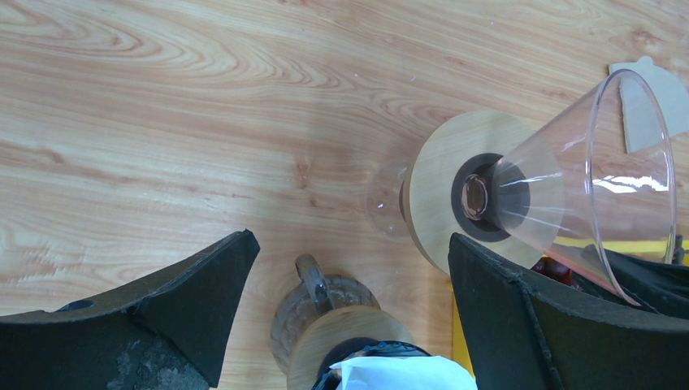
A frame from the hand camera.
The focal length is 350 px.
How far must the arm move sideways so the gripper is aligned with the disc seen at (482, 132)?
Right 0.090 metres
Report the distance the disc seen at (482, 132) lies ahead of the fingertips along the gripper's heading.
Roughly 0.103 metres
